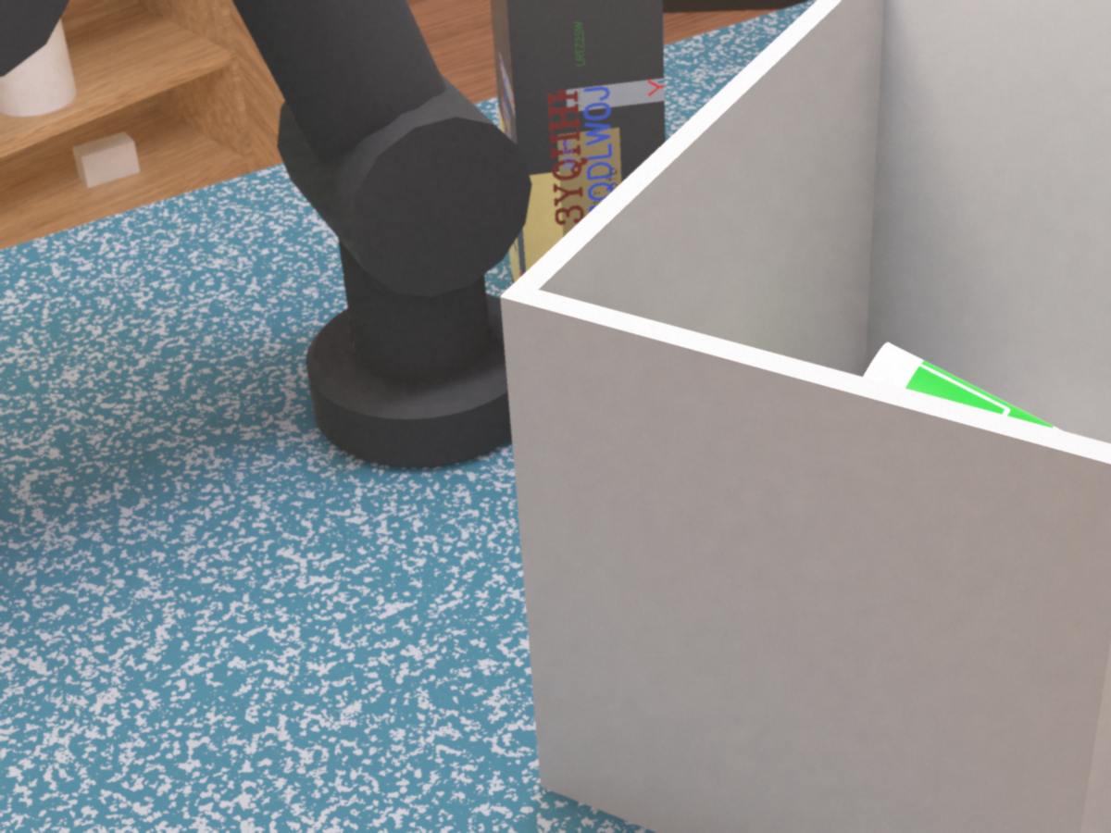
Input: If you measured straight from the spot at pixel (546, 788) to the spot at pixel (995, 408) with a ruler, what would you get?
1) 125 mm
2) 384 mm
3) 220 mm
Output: 3
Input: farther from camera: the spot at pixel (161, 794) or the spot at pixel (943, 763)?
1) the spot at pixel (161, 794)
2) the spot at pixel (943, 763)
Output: 1
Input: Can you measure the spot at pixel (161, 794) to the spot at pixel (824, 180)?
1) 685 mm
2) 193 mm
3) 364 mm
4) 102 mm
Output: 3
